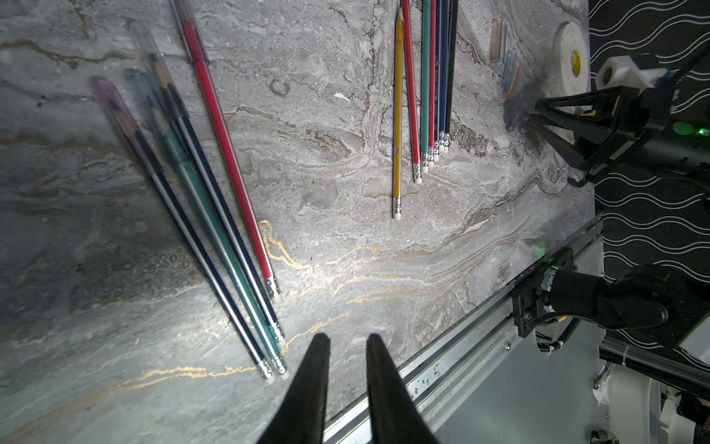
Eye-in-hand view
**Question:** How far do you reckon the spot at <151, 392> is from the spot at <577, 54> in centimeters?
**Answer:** 68.1cm

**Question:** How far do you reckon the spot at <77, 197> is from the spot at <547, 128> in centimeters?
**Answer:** 46.0cm

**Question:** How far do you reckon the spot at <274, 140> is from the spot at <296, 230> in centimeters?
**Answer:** 6.2cm

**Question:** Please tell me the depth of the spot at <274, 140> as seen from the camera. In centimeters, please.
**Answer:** 17.4cm

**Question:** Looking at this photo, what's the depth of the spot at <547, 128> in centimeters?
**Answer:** 32.9cm

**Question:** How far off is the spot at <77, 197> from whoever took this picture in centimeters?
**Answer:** 12.5cm

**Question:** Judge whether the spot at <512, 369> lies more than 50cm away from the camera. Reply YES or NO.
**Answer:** NO

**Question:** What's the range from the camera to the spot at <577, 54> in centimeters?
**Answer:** 42.8cm

